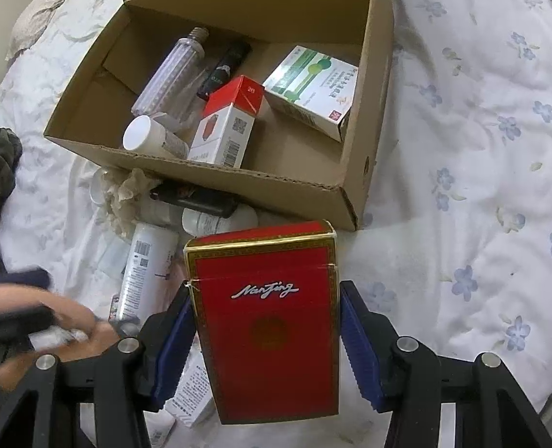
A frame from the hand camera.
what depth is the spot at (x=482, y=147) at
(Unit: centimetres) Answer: 19 centimetres
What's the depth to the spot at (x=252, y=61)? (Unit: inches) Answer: 10 inches
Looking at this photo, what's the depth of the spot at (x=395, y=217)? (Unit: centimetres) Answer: 19 centimetres
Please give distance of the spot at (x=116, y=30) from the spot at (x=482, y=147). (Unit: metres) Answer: 0.38 metres
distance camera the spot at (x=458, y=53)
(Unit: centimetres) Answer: 20 centimetres
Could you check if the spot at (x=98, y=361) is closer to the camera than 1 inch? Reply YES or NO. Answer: NO
